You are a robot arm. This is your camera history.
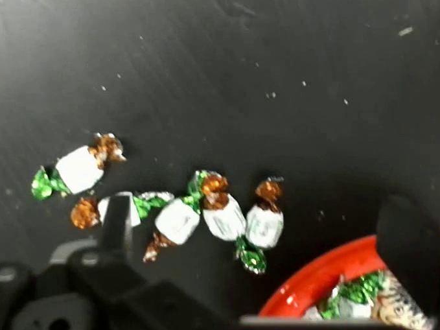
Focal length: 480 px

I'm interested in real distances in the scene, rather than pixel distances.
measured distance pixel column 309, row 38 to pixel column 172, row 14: 75 mm.
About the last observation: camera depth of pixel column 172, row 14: 249 mm.
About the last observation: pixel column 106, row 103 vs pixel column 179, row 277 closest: Pixel column 106, row 103.
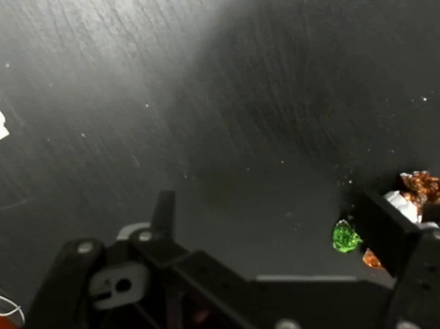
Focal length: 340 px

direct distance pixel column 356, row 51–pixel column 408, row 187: 71 mm.
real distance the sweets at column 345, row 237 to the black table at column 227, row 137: 84 mm.
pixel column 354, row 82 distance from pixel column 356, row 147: 32 mm.
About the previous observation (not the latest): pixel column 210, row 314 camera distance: 90 mm.
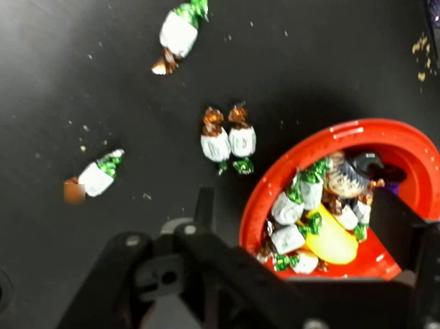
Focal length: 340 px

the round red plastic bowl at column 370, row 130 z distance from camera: 230 mm.
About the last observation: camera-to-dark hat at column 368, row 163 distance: 245 mm.
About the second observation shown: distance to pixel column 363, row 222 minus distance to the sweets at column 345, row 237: -29 mm.
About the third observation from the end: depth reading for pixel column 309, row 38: 265 mm.
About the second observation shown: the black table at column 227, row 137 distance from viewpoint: 170 mm.
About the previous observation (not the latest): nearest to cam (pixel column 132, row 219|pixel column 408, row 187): Pixel column 408, row 187.
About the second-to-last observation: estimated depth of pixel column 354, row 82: 154 mm.
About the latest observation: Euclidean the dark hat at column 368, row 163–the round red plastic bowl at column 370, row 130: 28 mm.
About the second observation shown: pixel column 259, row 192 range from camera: 181 mm.
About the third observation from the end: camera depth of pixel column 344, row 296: 249 mm.
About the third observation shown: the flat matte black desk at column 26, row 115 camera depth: 234 mm.
